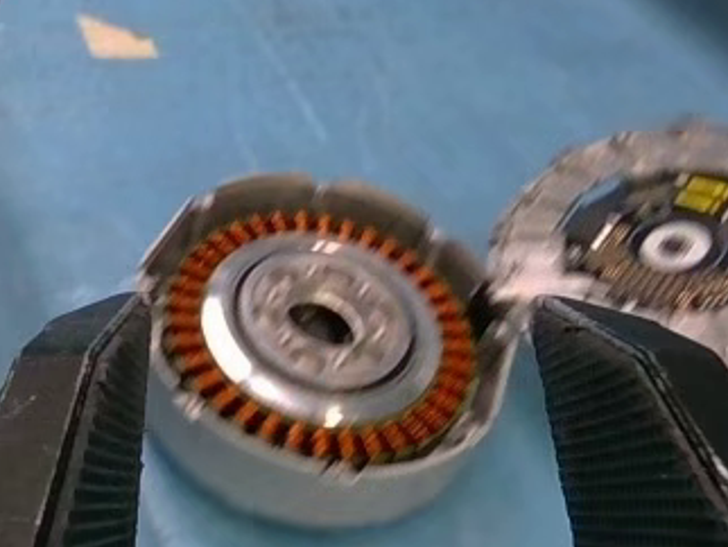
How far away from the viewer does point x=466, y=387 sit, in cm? 21.0 centimeters.
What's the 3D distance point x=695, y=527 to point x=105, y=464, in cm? 4.8 centimeters.
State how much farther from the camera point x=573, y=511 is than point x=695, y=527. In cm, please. 2.7 centimeters.
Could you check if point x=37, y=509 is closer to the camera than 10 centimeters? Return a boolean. True
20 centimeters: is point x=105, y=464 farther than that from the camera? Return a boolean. False
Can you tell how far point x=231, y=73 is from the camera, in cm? 33.5 centimeters.
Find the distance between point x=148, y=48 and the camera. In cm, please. 33.0 centimeters.
